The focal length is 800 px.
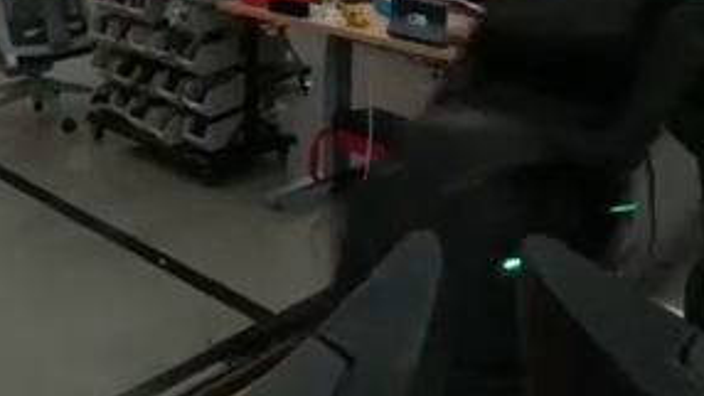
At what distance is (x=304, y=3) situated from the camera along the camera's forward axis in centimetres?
289.7

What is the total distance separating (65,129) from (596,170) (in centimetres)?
387.9

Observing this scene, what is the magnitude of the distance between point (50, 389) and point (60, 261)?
0.68 meters

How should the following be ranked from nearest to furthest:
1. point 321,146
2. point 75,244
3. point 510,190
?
point 510,190 < point 75,244 < point 321,146

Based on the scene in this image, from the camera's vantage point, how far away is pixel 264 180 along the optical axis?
3408 mm

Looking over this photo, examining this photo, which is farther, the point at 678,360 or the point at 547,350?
the point at 547,350

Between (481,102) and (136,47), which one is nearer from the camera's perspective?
(481,102)

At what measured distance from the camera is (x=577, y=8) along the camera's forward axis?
0.28 m

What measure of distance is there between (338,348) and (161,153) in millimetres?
3644

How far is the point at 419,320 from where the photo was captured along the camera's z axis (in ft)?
0.26

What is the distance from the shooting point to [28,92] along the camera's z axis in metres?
4.03

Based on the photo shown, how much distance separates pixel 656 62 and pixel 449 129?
8.5 centimetres

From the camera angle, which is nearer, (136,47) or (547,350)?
(547,350)

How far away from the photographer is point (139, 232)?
2.96 meters

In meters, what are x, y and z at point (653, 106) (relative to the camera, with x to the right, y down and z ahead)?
(0.104, -0.031, 0.267)

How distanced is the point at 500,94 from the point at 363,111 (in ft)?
9.63

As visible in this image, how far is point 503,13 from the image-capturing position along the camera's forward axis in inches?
11.79

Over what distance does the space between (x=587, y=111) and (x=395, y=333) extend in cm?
22.0

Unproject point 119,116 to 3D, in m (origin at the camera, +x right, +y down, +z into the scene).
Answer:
(-1.014, -0.362, 3.574)

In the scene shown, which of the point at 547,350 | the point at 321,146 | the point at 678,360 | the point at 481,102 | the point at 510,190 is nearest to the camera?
the point at 678,360

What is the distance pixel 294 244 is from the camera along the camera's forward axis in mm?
2924

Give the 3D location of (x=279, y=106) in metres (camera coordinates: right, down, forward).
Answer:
(-0.319, -0.414, 3.614)

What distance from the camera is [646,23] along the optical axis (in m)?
0.27
